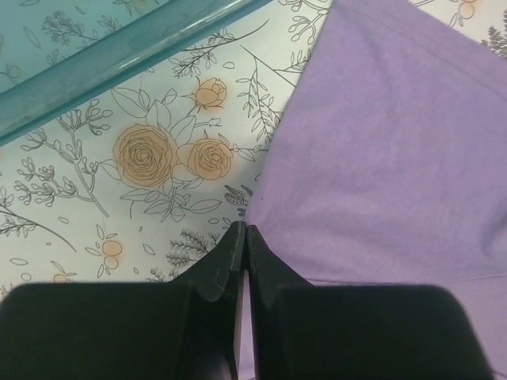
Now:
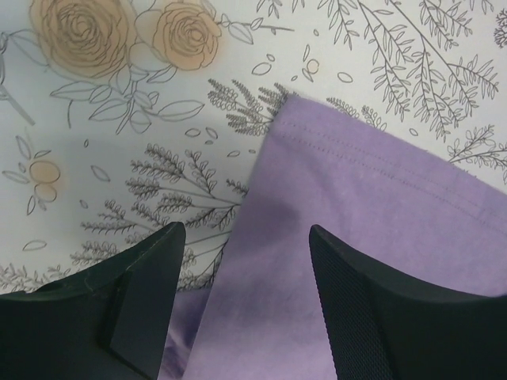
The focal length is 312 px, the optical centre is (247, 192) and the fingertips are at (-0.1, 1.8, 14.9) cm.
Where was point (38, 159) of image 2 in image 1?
[108, 239]
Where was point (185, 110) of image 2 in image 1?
[208, 206]
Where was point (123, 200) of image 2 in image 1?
[164, 268]
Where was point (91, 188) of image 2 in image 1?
[142, 260]
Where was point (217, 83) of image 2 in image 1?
[230, 187]
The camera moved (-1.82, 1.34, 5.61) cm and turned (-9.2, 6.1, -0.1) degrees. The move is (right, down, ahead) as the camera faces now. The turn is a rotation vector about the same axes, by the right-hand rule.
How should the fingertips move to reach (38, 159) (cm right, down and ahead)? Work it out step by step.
In image 1: (108, 239)
Lens distortion: small
With the camera's turn undone = (108, 239) rotated by (9.2, -6.1, 0.1) degrees = (68, 189)
Parallax in x = 68 - 38 = 30 px
Pixels from centre = 68 - 247 = -179 px
Depth = (focal length * move right - pixels from centre * move ahead) / parallax = (312 * (-1.82) - (-179) * 5.61) / 30 = (-567.84 - (-1004.19)) / 30 = 436.35 / 30 = 14.5 cm
Right of the camera: about -9.9 cm
Down from the camera: about -1.6 cm
Offset = (right, down, depth) - fingertips = (-9.9, -1.6, 14.5) - (-0.1, 1.8, 14.9) = (-9.8, -3.4, -0.4) cm
If I closed now, would that point be between the fingertips? no
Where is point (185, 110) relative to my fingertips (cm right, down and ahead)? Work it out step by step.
In image 1: (208, 206)
Lens distortion: small
With the camera's turn undone = (208, 206) rotated by (9.2, -6.1, 0.1) degrees = (173, 155)
Parallax in y = 155 - 110 = 45 px
Pixels from centre = 155 - 192 = -37 px
Depth = (focal length * move down - pixels from centre * move ahead) / parallax = (312 * 1.34 - (-37) * 5.61) / 45 = (418.08 - (-207.57)) / 45 = 625.65 / 45 = 13.9 cm
Right of the camera = (x - centre x) * depth / focal length = (185 - 247) * 13.9 / 312 = -2.8 cm
Down from the camera = (y - centre y) * depth / focal length = (110 - 192) * 13.9 / 312 = -3.7 cm
Offset = (right, down, depth) - fingertips = (-2.8, -3.7, 13.9) - (-0.1, 1.8, 14.9) = (-2.7, -5.5, -1.0) cm
If I closed now, would that point be between the fingertips? no
